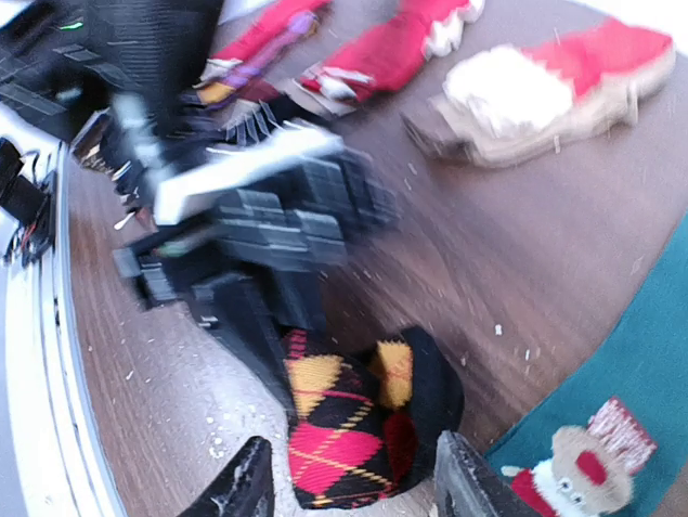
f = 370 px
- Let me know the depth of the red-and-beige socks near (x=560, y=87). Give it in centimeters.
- 23.7 centimeters
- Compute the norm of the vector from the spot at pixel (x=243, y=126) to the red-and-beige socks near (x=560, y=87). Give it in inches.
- 10.7 inches
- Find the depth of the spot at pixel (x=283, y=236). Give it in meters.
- 0.089 meters
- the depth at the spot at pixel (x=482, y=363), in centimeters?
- 18.3 centimeters
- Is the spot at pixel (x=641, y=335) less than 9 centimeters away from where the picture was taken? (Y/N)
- N
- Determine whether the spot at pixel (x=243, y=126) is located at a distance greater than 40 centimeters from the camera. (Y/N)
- N
